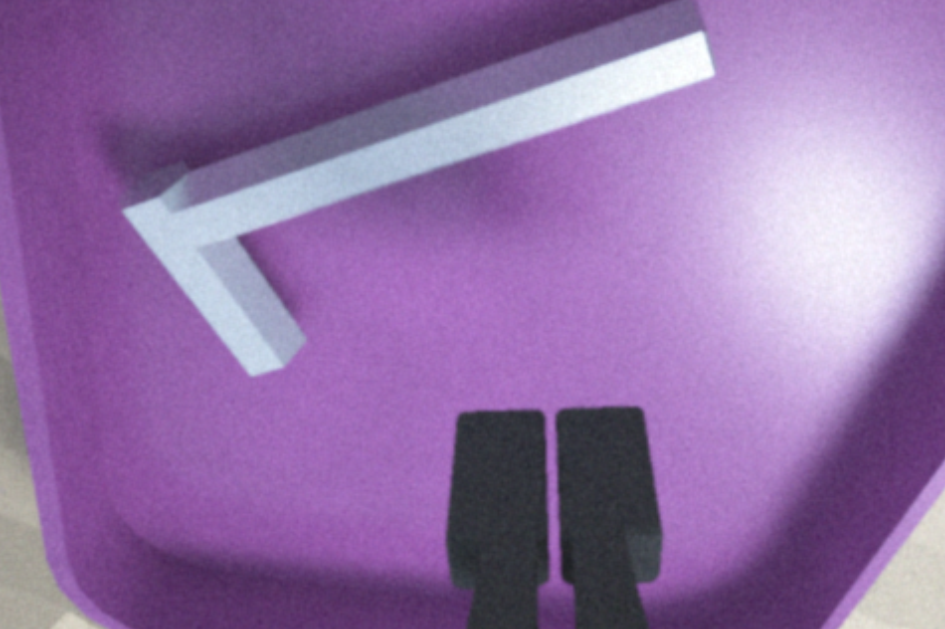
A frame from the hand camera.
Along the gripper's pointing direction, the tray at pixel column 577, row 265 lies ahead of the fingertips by 0.02 m.
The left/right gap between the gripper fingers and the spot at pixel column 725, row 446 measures 0.03 m right.
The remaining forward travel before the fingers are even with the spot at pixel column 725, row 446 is 0.02 m.
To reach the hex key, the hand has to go left.
